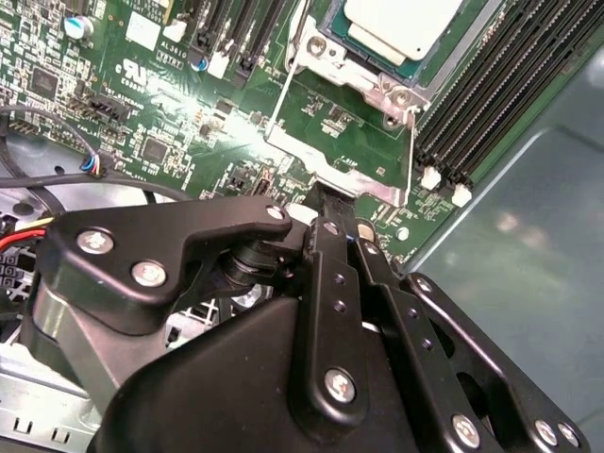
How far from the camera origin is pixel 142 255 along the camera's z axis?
74 mm

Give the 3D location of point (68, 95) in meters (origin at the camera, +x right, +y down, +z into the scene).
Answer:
(-0.115, -0.064, 0.183)

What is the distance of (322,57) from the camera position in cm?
16.8

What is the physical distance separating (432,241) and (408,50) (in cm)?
11.1

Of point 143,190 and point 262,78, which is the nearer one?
point 262,78

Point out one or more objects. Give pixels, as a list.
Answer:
- cpu cover (332, 173)

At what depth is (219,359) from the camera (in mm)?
65

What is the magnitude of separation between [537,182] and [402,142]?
2.58 inches

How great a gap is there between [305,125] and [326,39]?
0.042 meters

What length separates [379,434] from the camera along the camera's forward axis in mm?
66

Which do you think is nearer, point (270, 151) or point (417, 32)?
point (417, 32)

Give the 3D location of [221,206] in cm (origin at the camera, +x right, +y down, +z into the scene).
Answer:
(-2.2, -0.5, 10.6)

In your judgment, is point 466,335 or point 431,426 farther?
point 466,335

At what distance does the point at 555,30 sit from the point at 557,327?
0.129 metres

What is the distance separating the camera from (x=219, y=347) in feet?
0.220

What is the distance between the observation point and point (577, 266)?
13.8 cm

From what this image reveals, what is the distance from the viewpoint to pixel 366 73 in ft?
0.557

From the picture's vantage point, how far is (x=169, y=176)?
8.12 inches
